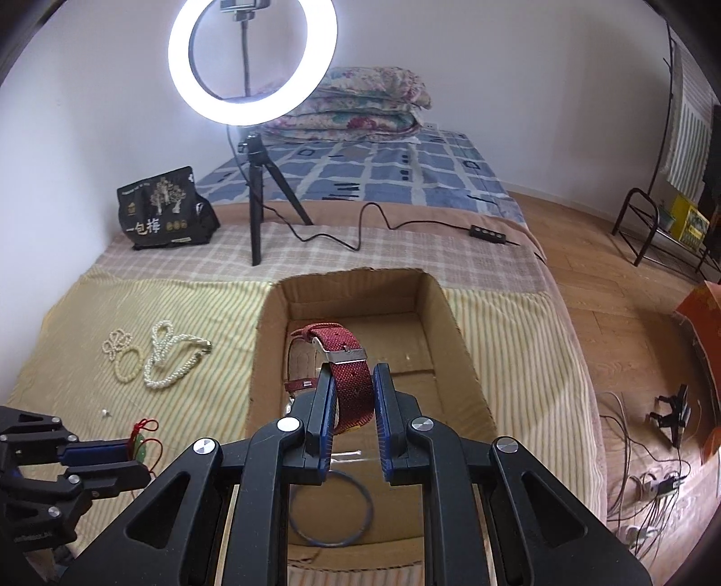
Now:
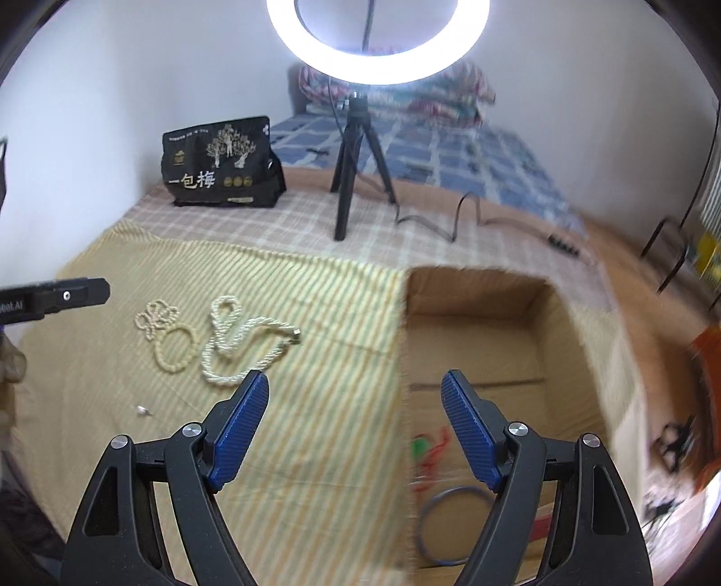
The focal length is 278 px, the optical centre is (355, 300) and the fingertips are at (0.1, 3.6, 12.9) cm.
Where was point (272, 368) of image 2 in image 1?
[190, 373]
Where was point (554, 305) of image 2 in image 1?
[433, 294]
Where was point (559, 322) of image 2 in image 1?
[438, 310]
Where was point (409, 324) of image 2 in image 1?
[291, 329]
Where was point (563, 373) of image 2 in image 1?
[446, 362]
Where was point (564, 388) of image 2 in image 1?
[448, 378]
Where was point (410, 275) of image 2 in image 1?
[281, 286]
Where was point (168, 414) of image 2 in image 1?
[122, 414]
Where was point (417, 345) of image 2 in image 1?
[295, 348]
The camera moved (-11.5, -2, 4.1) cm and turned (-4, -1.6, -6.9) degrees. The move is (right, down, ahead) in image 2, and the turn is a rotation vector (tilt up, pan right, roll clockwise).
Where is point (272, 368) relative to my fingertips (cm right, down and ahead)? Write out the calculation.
Match in image 1: (190, 373)
Lens distortion: too large to triangulate
Depth ~ 24.1 cm
Right of the camera ~ -7.5 cm
Down from the camera ~ 6.3 cm
From the fingertips = (right, down, depth) - fingertips = (-7.5, 6.3, 24.1) - (0.1, 3.6, 12.9) = (-7.6, 2.7, 11.2) cm
Between the fingers? no
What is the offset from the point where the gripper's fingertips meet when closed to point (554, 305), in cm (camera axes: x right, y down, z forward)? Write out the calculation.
Match in image 1: (433, 294)
Lens distortion: too large to triangulate
Depth ~ 22.9 cm
Right of the camera ~ 20.3 cm
Down from the camera ~ 0.5 cm
From the fingertips = (right, down, depth) - fingertips = (20.3, 0.5, 22.9) - (0.1, 3.6, 12.9) = (20.2, -3.1, 10.0) cm
Between the fingers? no
